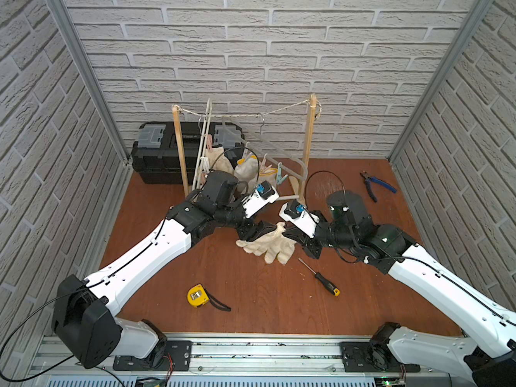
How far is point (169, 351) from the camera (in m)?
0.76
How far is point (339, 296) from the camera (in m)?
0.86
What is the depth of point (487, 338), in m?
0.41
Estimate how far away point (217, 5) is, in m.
0.81
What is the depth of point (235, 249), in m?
0.95
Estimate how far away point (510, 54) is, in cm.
71.3
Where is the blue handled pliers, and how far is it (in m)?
(368, 179), 1.147 m
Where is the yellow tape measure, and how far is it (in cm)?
(197, 295), 83.2 cm
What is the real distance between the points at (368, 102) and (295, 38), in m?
0.40
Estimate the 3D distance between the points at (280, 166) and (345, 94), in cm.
44.0
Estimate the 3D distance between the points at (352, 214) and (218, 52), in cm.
68.5
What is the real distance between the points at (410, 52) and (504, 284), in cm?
72.9
